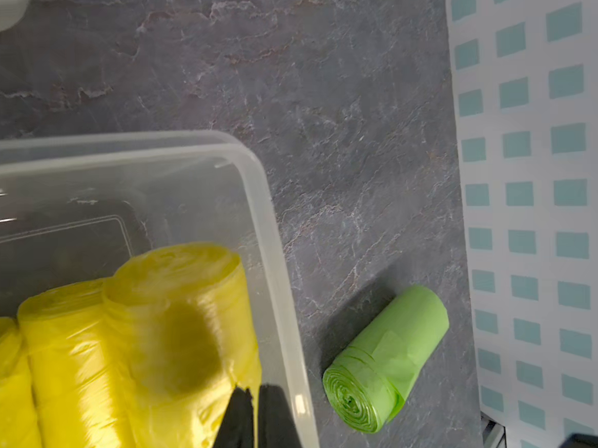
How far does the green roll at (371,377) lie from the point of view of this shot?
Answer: 24.6 cm.
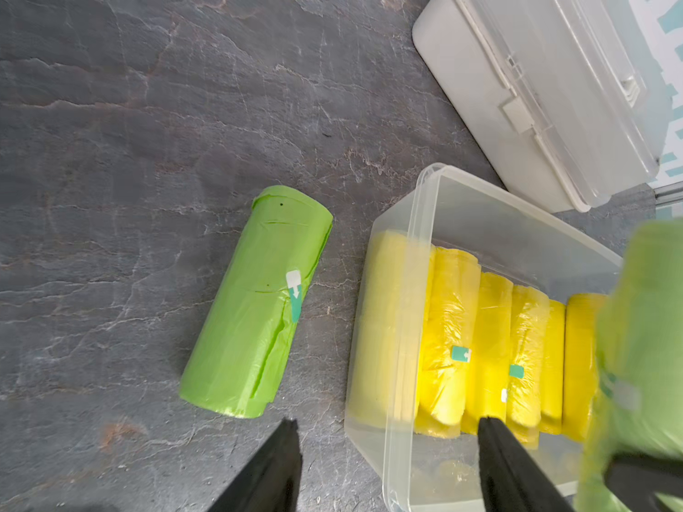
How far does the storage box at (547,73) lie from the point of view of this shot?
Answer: 26.8 cm.
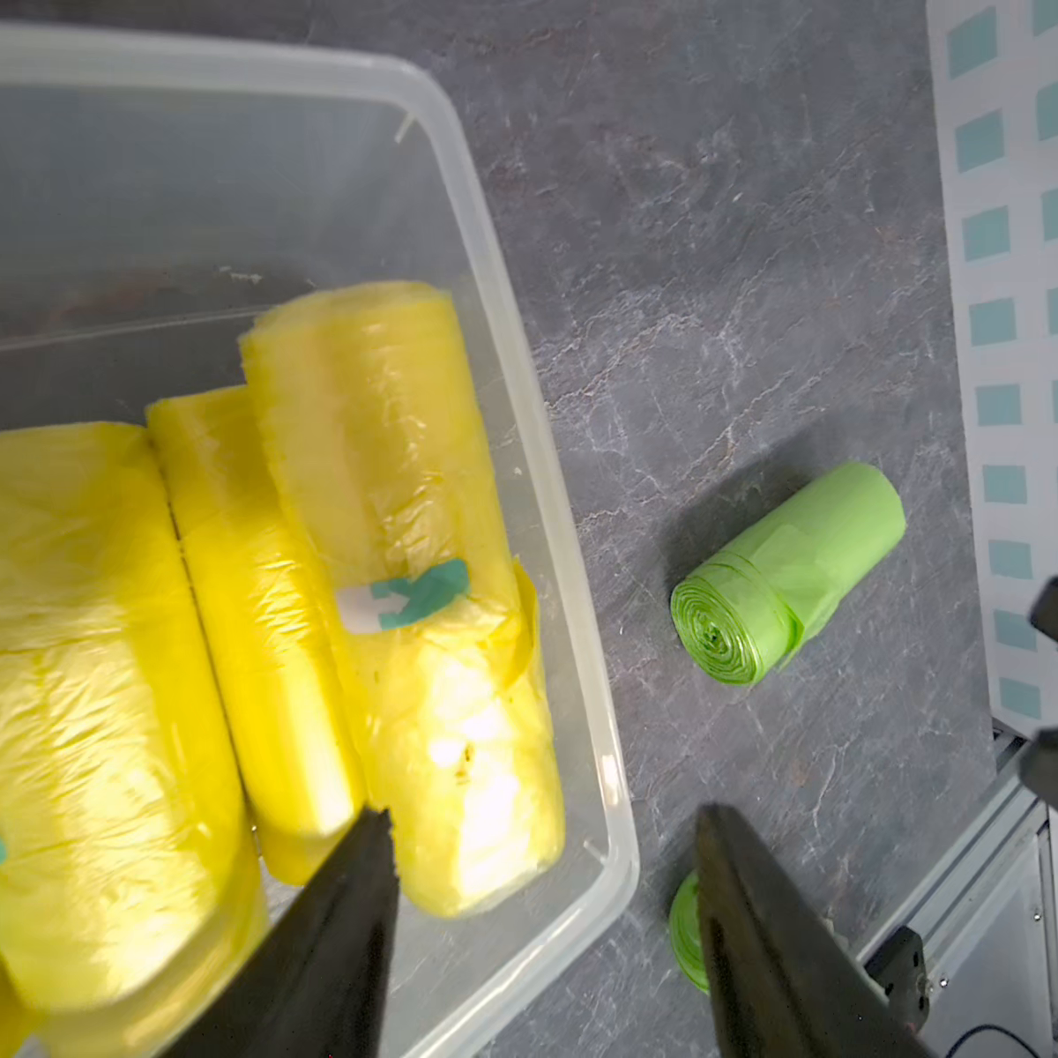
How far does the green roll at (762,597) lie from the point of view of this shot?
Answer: 25.1 cm.
